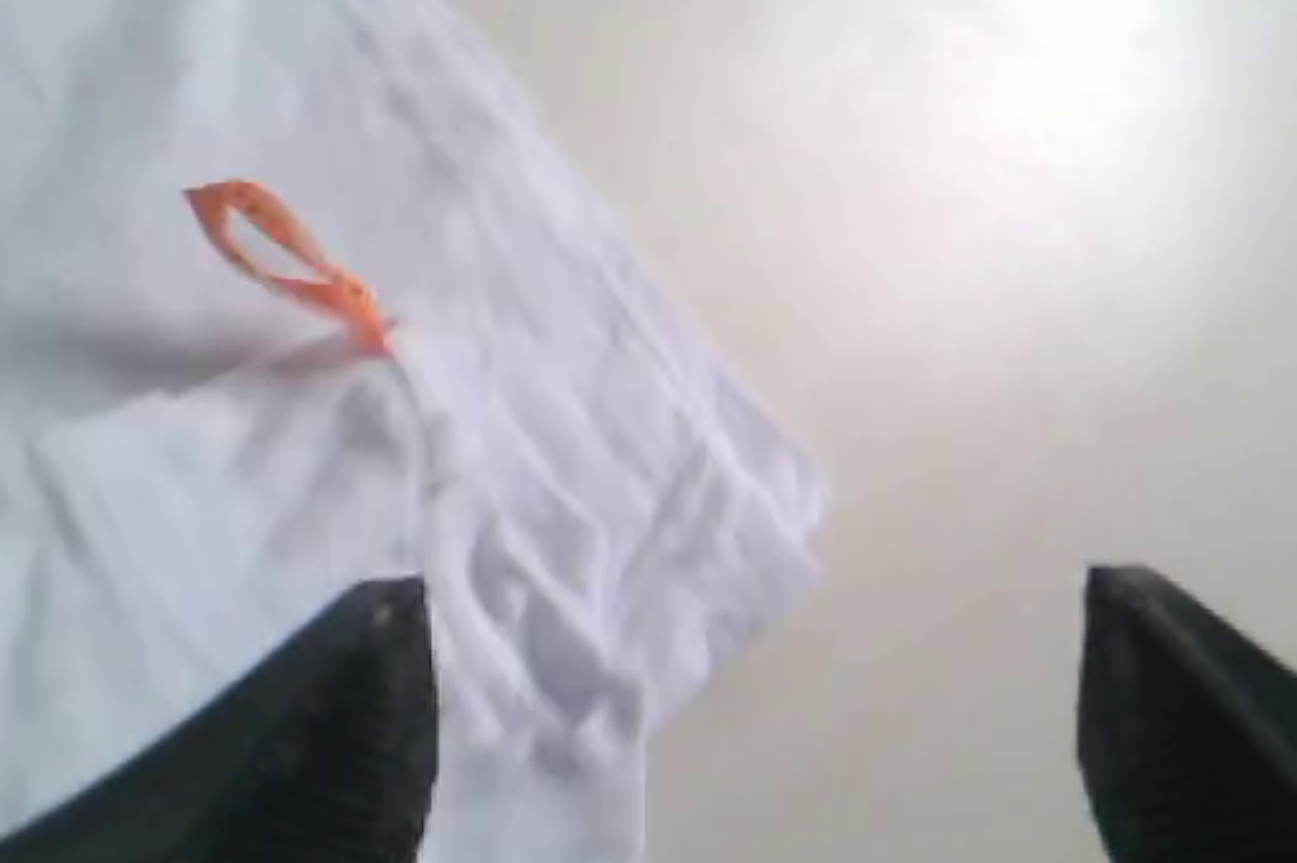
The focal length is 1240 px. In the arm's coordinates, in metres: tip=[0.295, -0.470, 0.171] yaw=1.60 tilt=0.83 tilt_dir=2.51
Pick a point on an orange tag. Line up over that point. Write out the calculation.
Orange tag: pixel (280, 257)
Spot straight below the gripper: (265, 666)
Error right in the image ≈ -0.005 m
Error up in the image ≈ 0.090 m
Image right, in the arm's axes = (cos(yaw), sin(yaw)) = (cos(1.60), sin(1.60)) = (-0.029, 1.000)
Image up, in the arm's axes = (-sin(yaw), cos(yaw)) = (-1.000, -0.029)
Move = error right × image right + error up × image up = -0.005 × (-0.029, 1.000) + 0.090 × (-1.000, -0.029) = (-0.090, -0.008) m
Goal = tip + move = (0.295, -0.470) + (-0.090, -0.008) = (0.205, -0.478) m
Distance to move = √((-0.090)² + (-0.008)²) = 0.090 m
Lined up to begin with (within 0.02 m)? 0.090 ≥ 0.02, so no
